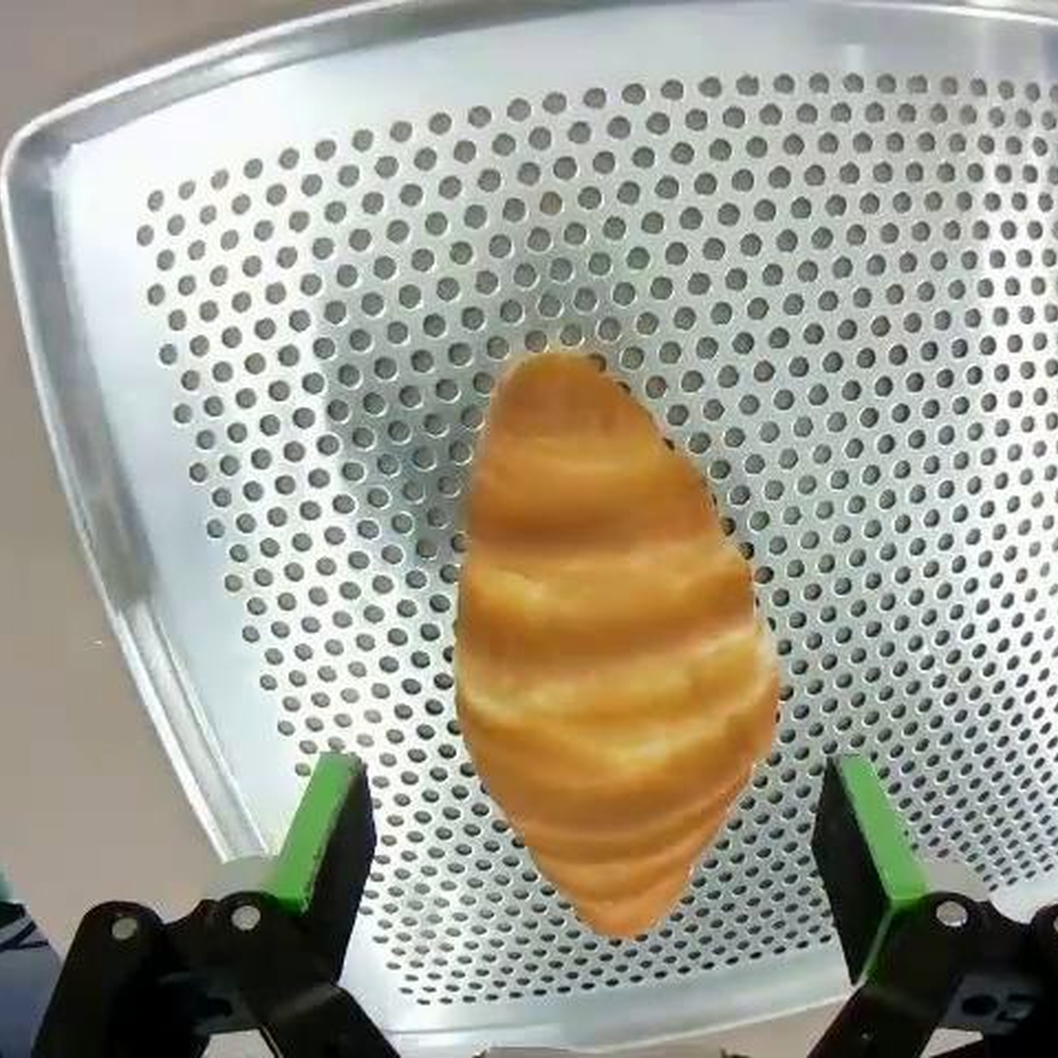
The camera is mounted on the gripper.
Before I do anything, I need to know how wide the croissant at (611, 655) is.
Roughly 2.5 inches.
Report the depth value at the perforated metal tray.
Roughly 6.3 inches.
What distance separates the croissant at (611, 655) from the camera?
Roughly 5.7 inches.
